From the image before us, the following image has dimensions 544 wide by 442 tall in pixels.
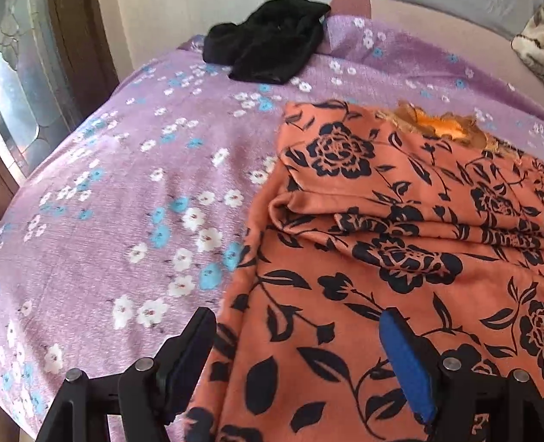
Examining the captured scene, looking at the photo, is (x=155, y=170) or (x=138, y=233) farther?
(x=155, y=170)

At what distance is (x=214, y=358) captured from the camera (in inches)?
5.31

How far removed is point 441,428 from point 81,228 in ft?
0.952

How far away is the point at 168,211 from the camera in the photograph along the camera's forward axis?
214 millimetres

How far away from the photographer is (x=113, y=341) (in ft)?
0.476

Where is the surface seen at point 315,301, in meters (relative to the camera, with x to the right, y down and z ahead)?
(0.026, 0.049, 0.156)

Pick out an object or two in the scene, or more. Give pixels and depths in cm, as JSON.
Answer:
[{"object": "black garment", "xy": [266, 45], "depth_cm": 46.3}, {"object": "purple flowered bedsheet", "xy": [124, 203], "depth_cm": 22.8}]

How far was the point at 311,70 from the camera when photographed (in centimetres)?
47.2

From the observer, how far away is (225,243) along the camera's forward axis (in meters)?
0.189

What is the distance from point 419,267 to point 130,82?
31.00 inches

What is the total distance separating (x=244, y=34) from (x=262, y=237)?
0.509 m

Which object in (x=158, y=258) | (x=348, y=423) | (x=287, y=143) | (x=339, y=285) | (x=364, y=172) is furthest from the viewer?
(x=287, y=143)

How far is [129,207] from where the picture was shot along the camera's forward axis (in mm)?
223

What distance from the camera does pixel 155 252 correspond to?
7.36 inches

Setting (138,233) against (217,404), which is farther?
(138,233)

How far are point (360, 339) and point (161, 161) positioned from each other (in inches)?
10.31

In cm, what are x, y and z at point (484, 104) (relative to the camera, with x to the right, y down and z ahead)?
(44.8, -26.8, 39.2)

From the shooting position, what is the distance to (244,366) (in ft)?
0.436
